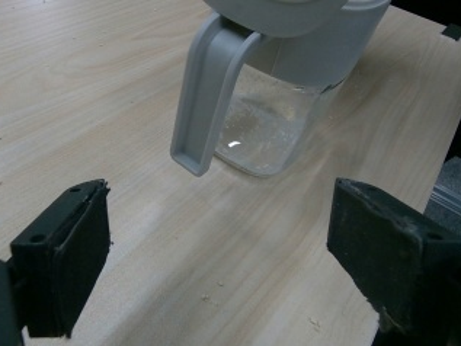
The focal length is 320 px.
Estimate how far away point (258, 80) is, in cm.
15.2
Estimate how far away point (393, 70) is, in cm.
31.4
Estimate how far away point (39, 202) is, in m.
0.17
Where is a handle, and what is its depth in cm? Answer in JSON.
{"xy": [223, 44], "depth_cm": 12.5}
